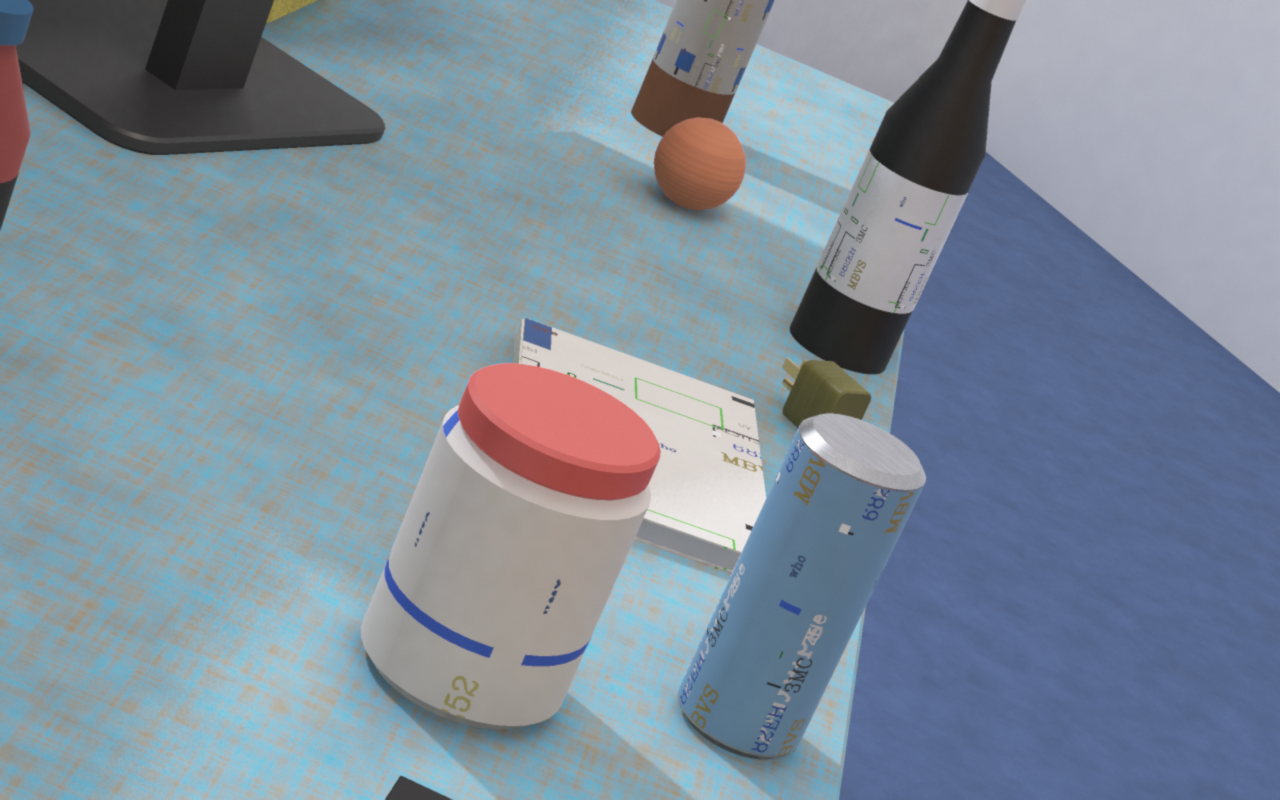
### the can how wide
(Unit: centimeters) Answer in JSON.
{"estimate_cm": 5}

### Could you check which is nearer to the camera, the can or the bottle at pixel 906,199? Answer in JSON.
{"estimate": "can"}

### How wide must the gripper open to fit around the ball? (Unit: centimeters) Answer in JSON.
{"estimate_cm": 6}

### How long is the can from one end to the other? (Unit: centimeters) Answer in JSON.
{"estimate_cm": 14}

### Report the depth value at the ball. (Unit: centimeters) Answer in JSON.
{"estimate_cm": 161}

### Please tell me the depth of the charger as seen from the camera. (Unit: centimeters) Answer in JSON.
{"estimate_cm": 137}

